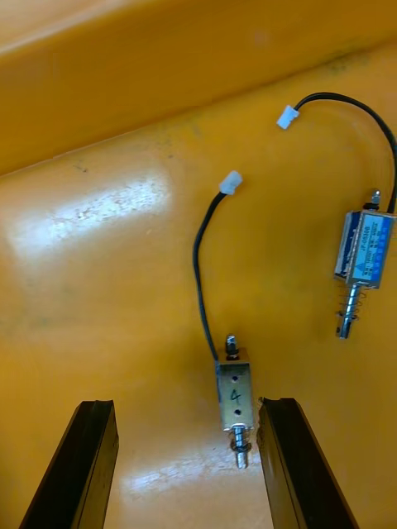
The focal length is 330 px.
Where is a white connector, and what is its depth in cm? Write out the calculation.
Location: (231, 180)
Endpoints: (223, 192), (239, 174)
Apparent size = sqrt((239 - 223)**2 + (192 - 174)**2) = 24 px
True size ~ 1.0 cm
Depth = focal length * true size / apparent size = 330 * 1.0 / 24 = 13.8 cm
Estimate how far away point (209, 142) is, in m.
0.139
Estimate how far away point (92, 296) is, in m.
0.148
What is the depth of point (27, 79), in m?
0.086
